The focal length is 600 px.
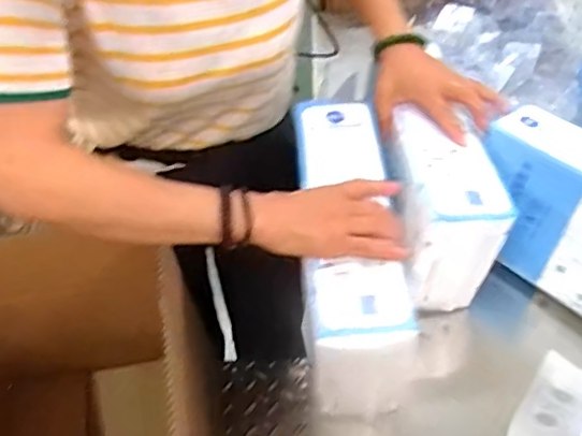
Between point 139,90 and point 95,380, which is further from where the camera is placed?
point 95,380

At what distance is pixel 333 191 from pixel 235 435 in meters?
0.538

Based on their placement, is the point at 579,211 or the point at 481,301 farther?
the point at 481,301

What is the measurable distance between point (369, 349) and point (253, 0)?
0.361m

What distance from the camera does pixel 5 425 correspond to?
3.001 ft

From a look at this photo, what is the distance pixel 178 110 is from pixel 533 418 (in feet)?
1.520

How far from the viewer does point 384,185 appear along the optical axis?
2.062 ft

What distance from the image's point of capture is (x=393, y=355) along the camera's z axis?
53.5cm

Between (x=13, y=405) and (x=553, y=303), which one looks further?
(x=13, y=405)

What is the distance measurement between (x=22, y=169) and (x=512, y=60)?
0.725 meters

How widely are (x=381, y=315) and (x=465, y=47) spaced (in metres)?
0.594

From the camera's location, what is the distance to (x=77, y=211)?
20.84 inches

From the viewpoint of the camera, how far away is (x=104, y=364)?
97.1cm

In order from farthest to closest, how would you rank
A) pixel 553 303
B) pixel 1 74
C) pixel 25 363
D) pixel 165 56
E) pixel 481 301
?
pixel 25 363
pixel 481 301
pixel 553 303
pixel 165 56
pixel 1 74

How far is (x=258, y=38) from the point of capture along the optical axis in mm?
617

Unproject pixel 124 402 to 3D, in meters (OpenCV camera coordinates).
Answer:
(-0.266, 0.294, 0.961)

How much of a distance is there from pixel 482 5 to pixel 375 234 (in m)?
0.609

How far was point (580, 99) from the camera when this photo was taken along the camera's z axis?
90.9cm

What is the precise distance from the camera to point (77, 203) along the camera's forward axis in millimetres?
527

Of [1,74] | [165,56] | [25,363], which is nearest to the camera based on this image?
[1,74]

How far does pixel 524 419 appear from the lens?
0.565 meters

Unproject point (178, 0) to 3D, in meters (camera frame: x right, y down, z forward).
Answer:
(-0.105, -0.204, 0.565)

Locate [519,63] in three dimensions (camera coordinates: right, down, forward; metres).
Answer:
(0.346, -0.234, 0.913)
